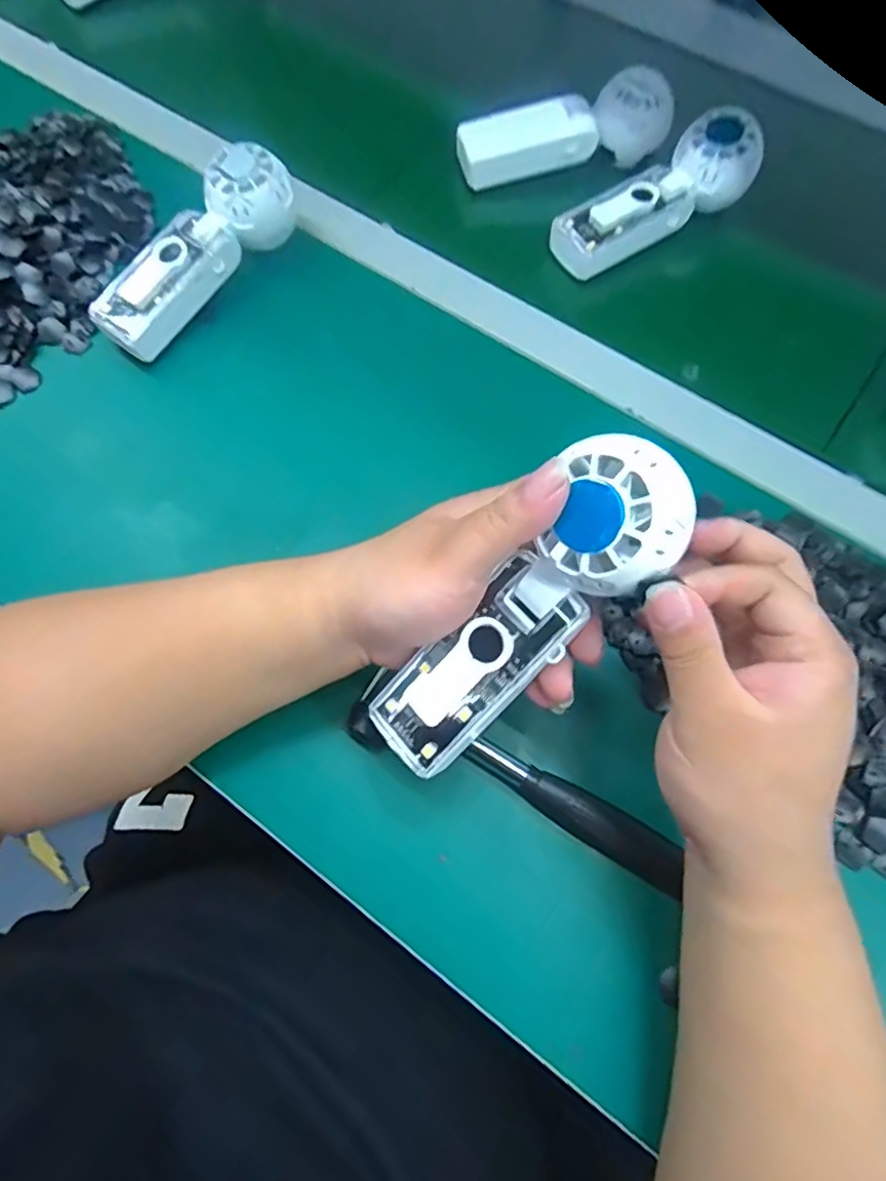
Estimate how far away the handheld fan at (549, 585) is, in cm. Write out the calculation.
Endpoints: (669, 454), (383, 743)
Actual size ≈ 17.6 cm
Size in the image = √((669 − 383)² + (743 − 454)²) = 407 px
Focal length ≈ 590 px
Distance = focal length × actual size / size in the image = 590 × 17.6 / 407 = 25.5 cm
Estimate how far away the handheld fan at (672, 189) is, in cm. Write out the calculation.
Endpoints: (562, 268), (762, 129)
Actual size ≈ 18.4 cm
Size in the image = √((762 − 562)² + (268 − 129)²) = 244 px
Distance = focal length × actual size / size in the image = 590 × 18.4 / 244 = 44.5 cm
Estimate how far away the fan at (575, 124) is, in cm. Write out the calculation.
Endpoints: (461, 172), (673, 102)
Actual size ≈ 18.1 cm
Size in the image = √((673 − 461)² + (172 − 102)²) = 223 px
Distance = focal length × actual size / size in the image = 590 × 18.1 / 223 = 47.9 cm
